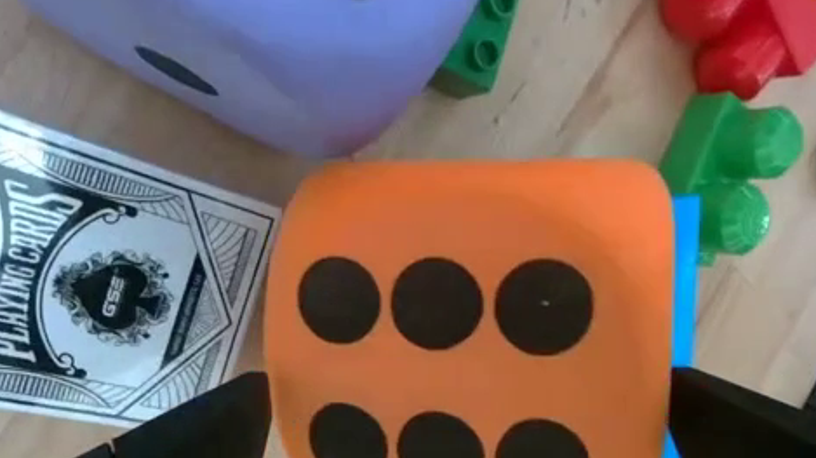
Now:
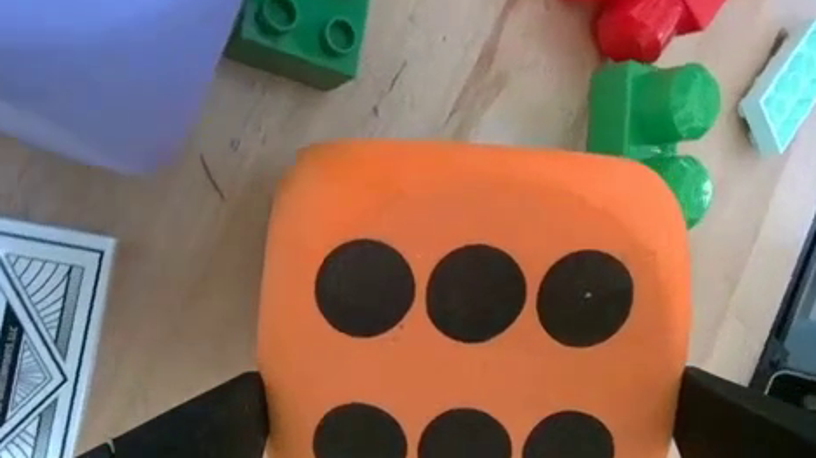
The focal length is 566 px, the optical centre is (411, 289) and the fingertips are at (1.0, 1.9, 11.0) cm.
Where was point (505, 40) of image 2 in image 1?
[615, 68]
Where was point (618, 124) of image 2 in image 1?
[694, 153]
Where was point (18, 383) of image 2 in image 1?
[195, 322]
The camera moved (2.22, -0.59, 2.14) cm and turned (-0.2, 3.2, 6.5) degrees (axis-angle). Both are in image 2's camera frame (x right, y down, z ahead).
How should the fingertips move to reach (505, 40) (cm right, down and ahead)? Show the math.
Match in image 1: (615, 68)
Lens distortion: small
Corrected for the turn = (615, 68) rotated by (0.2, -3.2, -6.5) degrees = (554, 50)
Disparity in x = 554 - 505 = 49 px
Pixels from centre = 554 - 411 = 143 px
Depth = (focal length * move right - pixels from centre * move ahead) / disparity = (566 * 2.22 - 143 * 2.14) / 49 = (1256.52 - 306.02) / 49 = 950.5 / 49 = 19.4 cm
Right of the camera = (x - centre x) * depth / focal length = (505 - 411) * 19.4 / 566 = 3.2 cm
Down from the camera = (y - centre y) * depth / focal length = (40 - 289) * 19.4 / 566 = -8.5 cm
From the fingertips = (right, down, depth) - fingertips = (3.2, -8.5, 19.4) - (1.0, 1.9, 11.0) = (2.2, -10.4, 8.4) cm
If I closed now, would that point be between the fingertips? no
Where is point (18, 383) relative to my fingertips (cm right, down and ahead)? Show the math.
Match in image 1: (195, 322)
Lens distortion: small
Corrected for the turn = (195, 322) rotated by (0.2, -3.2, -6.5) degrees = (163, 347)
Disparity in x = 163 - 18 = 145 px
Pixels from centre = 163 - 411 = -248 px
Depth = (focal length * move right - pixels from centre * move ahead) / disparity = (566 * 2.22 - (-248) * 2.14) / 145 = (1256.52 - (-530.72)) / 145 = 1787.24 / 145 = 12.3 cm
Right of the camera: about -8.7 cm
Down from the camera: about 2.1 cm
From the fingertips = (right, down, depth) - fingertips = (-8.7, 2.1, 12.3) - (1.0, 1.9, 11.0) = (-9.7, 0.2, 1.3) cm
If I closed now, would that point be between the fingertips? no
